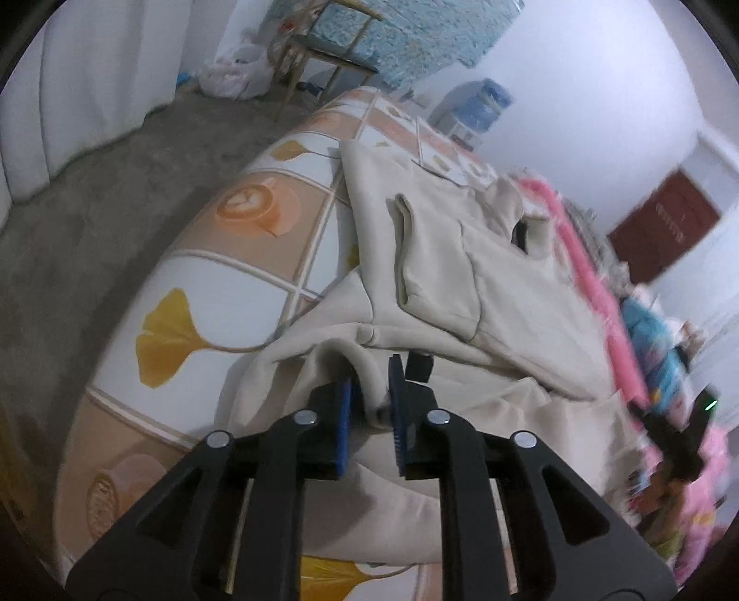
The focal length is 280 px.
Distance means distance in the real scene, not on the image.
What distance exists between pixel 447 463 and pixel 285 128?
1397mm

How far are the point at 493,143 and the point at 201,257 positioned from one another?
2.20 m

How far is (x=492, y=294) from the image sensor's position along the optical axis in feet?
0.71

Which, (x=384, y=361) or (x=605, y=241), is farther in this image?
(x=605, y=241)

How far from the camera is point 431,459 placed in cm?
6.5

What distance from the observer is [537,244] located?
371 millimetres

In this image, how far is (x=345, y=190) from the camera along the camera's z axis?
220 millimetres

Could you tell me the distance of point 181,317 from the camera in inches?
4.36

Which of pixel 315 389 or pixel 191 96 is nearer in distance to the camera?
pixel 315 389

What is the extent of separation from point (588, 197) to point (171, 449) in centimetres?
299.2

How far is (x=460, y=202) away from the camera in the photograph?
31.4 centimetres

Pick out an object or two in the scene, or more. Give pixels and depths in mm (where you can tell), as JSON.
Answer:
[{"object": "cream jacket", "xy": [462, 287], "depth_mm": 199}, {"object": "water dispenser", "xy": [485, 101]}, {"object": "wooden chair", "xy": [323, 50]}]

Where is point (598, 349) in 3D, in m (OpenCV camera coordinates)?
(0.355, 0.085, 0.335)

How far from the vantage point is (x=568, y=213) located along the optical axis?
710 millimetres

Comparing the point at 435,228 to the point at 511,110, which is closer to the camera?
the point at 435,228

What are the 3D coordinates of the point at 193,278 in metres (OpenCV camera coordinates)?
(-0.090, -0.008, 0.123)

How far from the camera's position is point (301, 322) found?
5.19 inches

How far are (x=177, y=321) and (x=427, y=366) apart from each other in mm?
138
